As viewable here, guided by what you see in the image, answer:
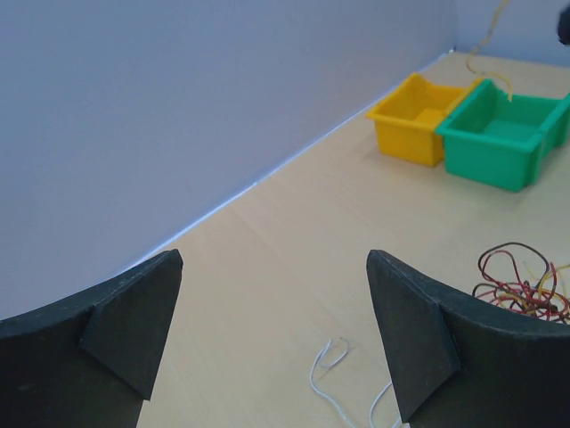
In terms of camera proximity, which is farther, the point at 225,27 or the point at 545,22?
the point at 545,22

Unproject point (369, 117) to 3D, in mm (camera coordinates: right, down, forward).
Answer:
(128, -160, 547)

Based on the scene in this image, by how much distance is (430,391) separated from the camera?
8.7 cm

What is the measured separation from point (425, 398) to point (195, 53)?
520mm

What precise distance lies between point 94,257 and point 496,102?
27.02 inches

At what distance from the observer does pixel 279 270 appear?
19.28 inches

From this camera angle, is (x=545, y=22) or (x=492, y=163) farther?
(x=545, y=22)

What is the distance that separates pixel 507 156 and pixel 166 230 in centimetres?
52.4

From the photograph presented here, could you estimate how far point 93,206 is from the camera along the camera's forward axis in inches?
20.47

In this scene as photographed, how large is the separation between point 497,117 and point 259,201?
41.1 centimetres

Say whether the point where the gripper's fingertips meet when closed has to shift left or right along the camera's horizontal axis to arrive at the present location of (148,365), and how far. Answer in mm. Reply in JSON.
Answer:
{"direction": "left", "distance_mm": 41}

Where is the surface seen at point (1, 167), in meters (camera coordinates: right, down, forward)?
(-0.361, -0.065, 0.435)

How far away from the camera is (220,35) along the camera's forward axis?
1.640ft

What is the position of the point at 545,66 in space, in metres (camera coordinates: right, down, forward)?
(0.463, -0.274, 0.620)

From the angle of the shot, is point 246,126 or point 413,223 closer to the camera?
point 413,223

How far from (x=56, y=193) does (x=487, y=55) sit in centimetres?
83.8

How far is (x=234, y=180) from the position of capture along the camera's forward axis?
0.633 meters

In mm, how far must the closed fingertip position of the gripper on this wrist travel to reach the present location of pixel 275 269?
348

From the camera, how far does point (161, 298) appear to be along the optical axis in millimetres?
128

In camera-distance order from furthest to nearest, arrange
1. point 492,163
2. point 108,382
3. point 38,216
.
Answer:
point 38,216
point 492,163
point 108,382

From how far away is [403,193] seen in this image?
0.516m

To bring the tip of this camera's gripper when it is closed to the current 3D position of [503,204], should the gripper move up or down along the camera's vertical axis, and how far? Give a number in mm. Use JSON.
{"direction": "up", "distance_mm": 35}

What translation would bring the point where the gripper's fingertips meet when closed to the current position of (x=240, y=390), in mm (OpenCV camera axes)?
(-47, 176, 238)

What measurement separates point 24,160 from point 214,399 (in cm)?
38.3

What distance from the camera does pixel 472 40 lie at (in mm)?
734

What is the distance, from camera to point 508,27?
661mm

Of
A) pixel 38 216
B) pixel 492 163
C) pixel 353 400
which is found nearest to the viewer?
pixel 353 400
